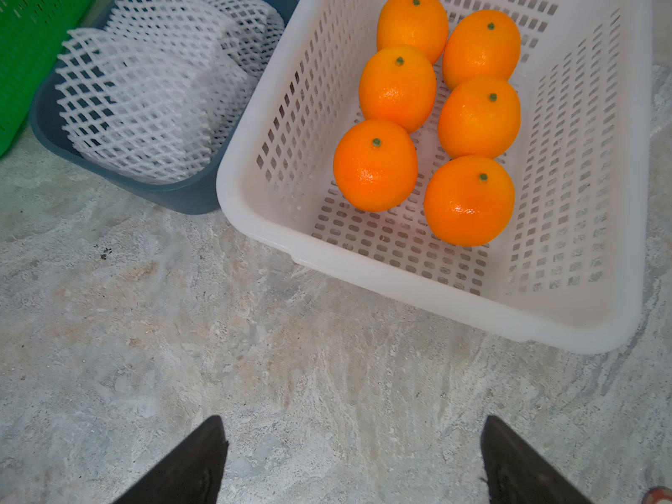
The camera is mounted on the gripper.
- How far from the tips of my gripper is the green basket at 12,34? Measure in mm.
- 448 millimeters.
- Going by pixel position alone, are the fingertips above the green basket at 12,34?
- No.
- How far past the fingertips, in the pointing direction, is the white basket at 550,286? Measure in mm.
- 129 millimeters.
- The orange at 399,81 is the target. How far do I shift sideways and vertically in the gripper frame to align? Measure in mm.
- Right 43 millimeters / up 114 millimeters.
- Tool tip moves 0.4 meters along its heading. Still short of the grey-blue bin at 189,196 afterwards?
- No.
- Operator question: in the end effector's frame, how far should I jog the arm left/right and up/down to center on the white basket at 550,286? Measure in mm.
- Right 155 millimeters / down 23 millimeters.
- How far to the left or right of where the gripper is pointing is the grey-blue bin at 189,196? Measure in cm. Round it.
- Left 13 centimeters.
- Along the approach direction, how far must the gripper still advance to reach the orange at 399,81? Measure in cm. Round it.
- 24 centimeters.
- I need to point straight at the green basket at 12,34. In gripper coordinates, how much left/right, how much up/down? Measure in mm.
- Left 323 millimeters / up 153 millimeters.
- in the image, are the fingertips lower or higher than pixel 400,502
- Higher.
